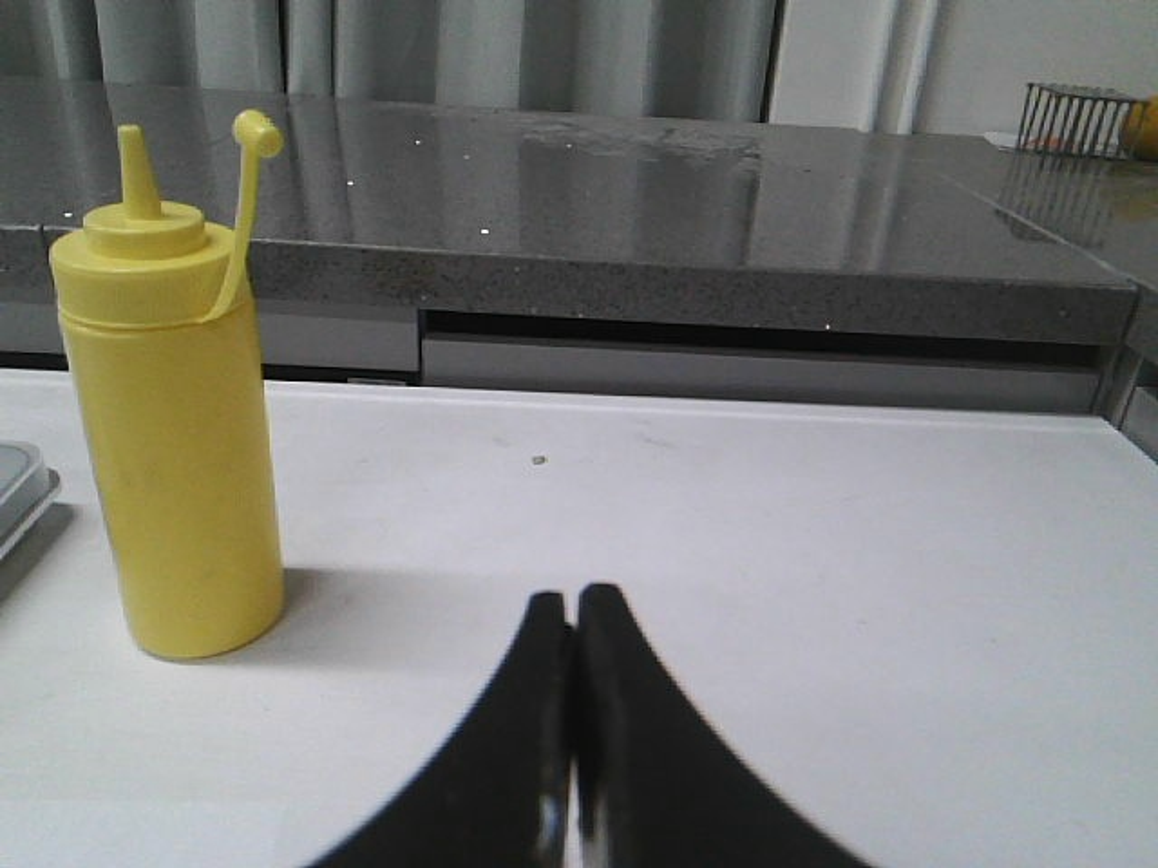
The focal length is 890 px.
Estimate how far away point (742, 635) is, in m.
0.389
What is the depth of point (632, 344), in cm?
60.0
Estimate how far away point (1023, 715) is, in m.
0.356
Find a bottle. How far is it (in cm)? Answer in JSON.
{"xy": [154, 297], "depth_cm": 29.3}
